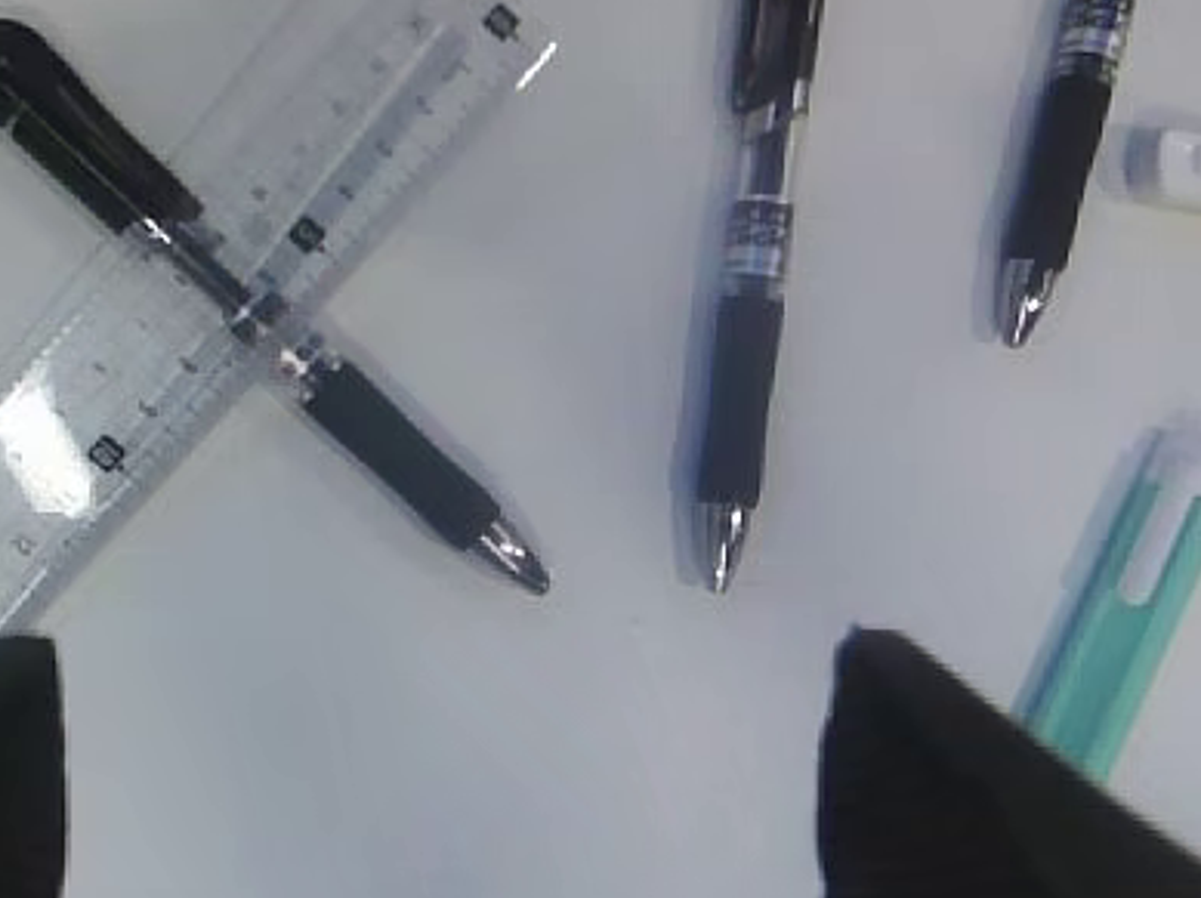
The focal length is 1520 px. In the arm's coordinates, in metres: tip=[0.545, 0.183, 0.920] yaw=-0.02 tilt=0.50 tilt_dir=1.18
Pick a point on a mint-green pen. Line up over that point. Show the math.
Mint-green pen: pixel (1085, 698)
Spot straight below the gripper: (269, 604)
Error right in the image ≈ 0.151 m
Error up in the image ≈ -0.017 m
Image right, in the arm's axes = (cos(yaw), sin(yaw)) = (cos(-0.02), sin(-0.02)) = (1.000, -0.020)
Image up, in the arm's axes = (-sin(yaw), cos(yaw)) = (0.020, 1.000)
Move = error right × image right + error up × image up = 0.151 × (1.000, -0.020) + (-0.017) × (0.020, 1.000) = (0.151, -0.020) m
Target = tip + move = (0.545, 0.183) + (0.151, -0.020) = (0.696, 0.163) m
Length of the move = √(0.151² + (-0.020)²) = 0.152 m
Lined up before moving (within 0.02 m)? 0.152 ≥ 0.02, so no
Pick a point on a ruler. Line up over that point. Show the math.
Ruler: pixel (393, 50)
Spot straight below the gripper: (269, 604)
Error right in the image ≈ 0.019 m
Error up in the image ≈ 0.097 m
Image right, in the arm's axes = (cos(yaw), sin(yaw)) = (cos(-0.02), sin(-0.02)) = (1.000, -0.020)
Image up, in the arm's axes = (-sin(yaw), cos(yaw)) = (0.020, 1.000)
Move = error right × image right + error up × image up = 0.019 × (1.000, -0.020) + 0.097 × (0.020, 1.000) = (0.021, 0.097) m
Target = tip + move = (0.545, 0.183) + (0.021, 0.097) = (0.566, 0.280) m
Length of the move = √(0.021² + 0.097²) = 0.099 m
Lined up before moving (within 0.02 m)? 0.099 ≥ 0.02, so no
